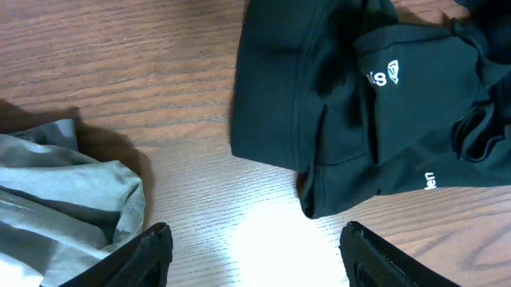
Operator: Tell me: left or right, which way does the dark fabric at <371, 98> have to move in this photo to be in line with the gripper? Return JSON.
Robot: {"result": "left"}
Operator: Suppose the gripper slides to the right. Is it moving away from the logo at <393, 68>? Return JSON.
Robot: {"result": false}
Operator: To steer the gripper away from the dark fabric at <371, 98>, which vertical direction in the image is correct? Return JSON.
Robot: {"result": "down"}
